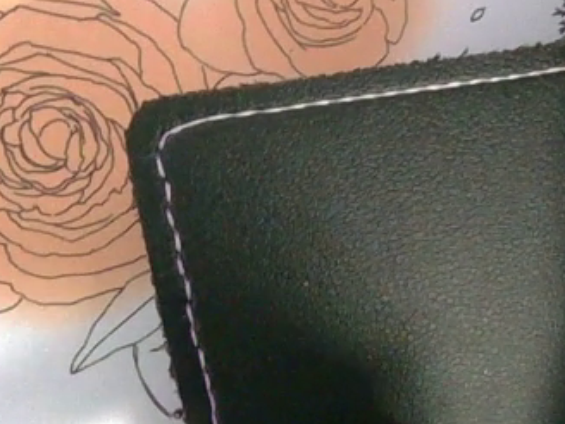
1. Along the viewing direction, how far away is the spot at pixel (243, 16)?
about 10.8 cm
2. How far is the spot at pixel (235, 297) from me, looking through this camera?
about 9.5 cm
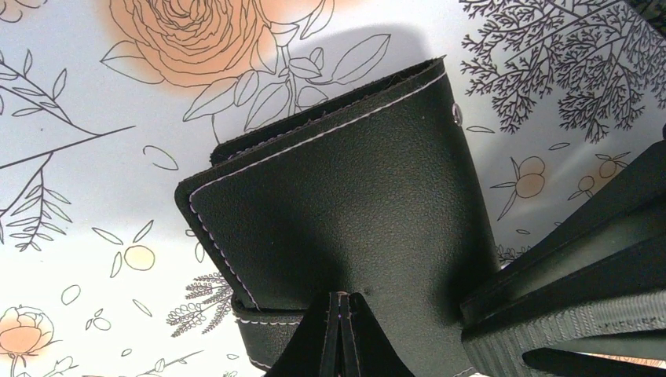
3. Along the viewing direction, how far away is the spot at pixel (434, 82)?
about 9.4 cm
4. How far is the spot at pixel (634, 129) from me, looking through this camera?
about 11.8 cm
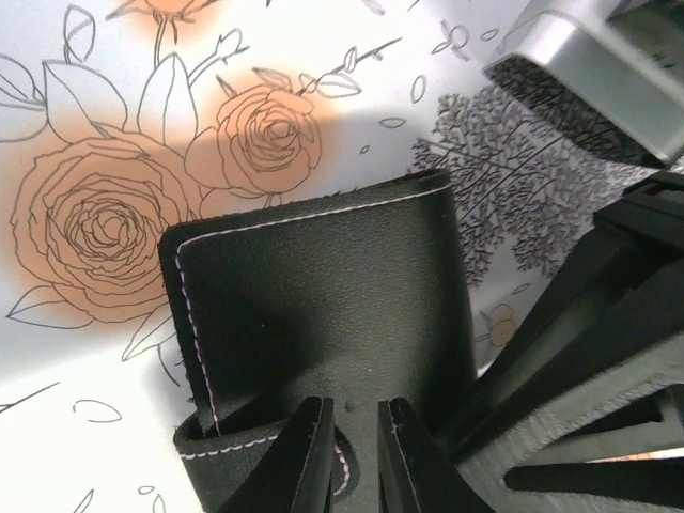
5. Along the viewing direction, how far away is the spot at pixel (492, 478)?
about 11.5 cm
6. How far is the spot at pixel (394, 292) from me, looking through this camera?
about 11.4 cm
